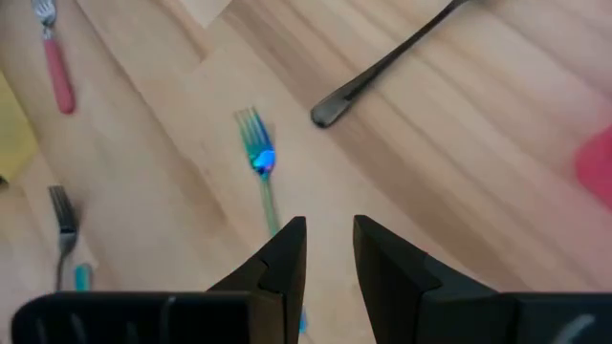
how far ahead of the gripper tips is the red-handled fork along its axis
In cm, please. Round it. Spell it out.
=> Twenty-five centimetres
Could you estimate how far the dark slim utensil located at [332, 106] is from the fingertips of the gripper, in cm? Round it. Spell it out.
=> Sixteen centimetres
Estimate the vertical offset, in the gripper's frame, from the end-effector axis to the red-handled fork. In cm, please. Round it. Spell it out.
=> Up one centimetre
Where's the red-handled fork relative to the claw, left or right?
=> Left
